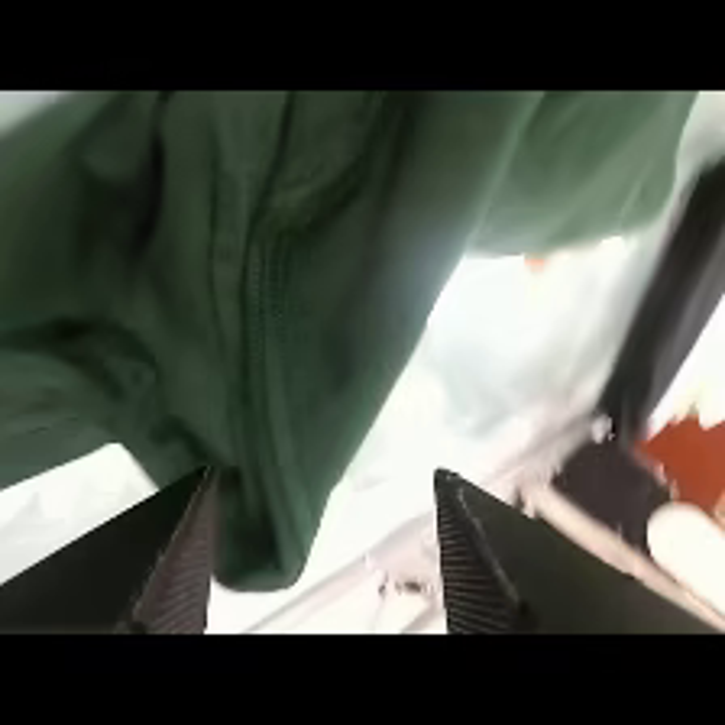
Where along the depth axis is the surface at column 402, row 500, counting from the camera? Give it in inches. No need to be exact.
18
Work out how far the surface at column 568, row 260 is from the camera's viewpoint. Give it in inches. No need to be exact.
20
Tell me how far into the scene the surface at column 218, row 182 sits, measured from the camera. Give it in inches. No need to be exact.
9
What's the z-distance of the surface at column 21, row 519 from the camera? Give it in inches. No need to be exact.
9
How far apart, point to point, are the surface at column 616, row 380 and the surface at column 218, row 182? Give it in inches. No need to be exact.
24
please estimate depth for the surface at column 137, row 254
Give it in inches. No need to be exact.
9
What's nearer the camera in this picture, the surface at column 616, row 380 or the surface at column 519, row 386?
surface at column 519, row 386
